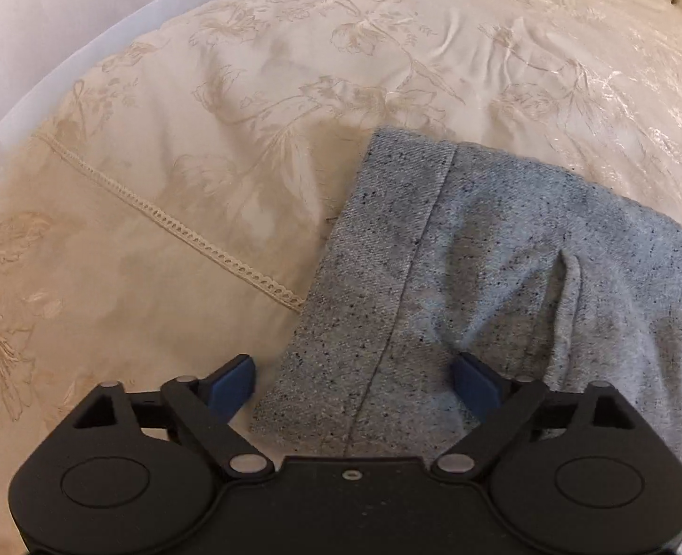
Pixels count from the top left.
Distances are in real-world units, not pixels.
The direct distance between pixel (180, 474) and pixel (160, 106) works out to 21.4 centimetres.
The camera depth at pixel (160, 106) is 18.2 centimetres.
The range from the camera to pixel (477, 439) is 6.3 centimetres.
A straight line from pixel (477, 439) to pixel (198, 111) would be 21.1 centimetres long.
